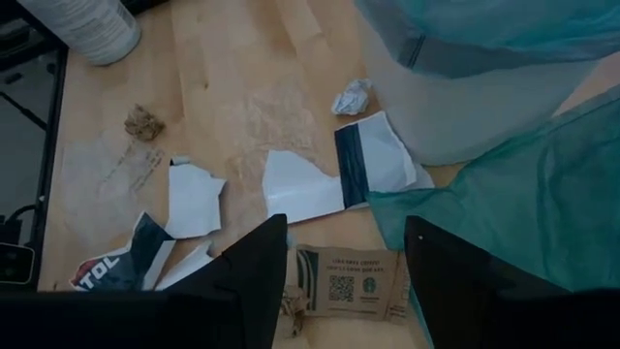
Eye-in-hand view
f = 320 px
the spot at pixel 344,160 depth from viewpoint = 13.3 inches.
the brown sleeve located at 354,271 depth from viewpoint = 11.2 inches.
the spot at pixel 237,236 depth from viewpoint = 13.2 inches.
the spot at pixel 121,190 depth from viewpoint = 15.5 inches.
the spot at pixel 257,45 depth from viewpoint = 18.1 inches.
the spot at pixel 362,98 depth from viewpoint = 14.1 inches.
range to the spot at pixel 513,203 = 10.2 inches.
